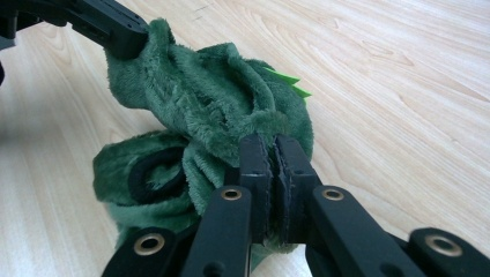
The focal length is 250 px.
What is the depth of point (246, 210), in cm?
6.4
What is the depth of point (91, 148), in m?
0.231
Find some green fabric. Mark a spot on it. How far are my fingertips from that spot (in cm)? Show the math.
Where the fingertips would meet: pixel (264, 152), depth ~ 11.2 cm
Green fabric: pixel (213, 94), depth ~ 14.5 cm
Ahead = object depth - fingertip depth = 14.5 - 11.2 = 3.3 cm
Right of the fingertips ~ -2.7 cm
Down from the fingertips ~ -3.2 cm
Straight-line distance = sqrt(ahead**2 + right**2 + down**2) = sqrt(3.3**2 + (-2.7)**2 + (-3.2)**2) = 5.3 cm
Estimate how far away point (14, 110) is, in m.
0.271
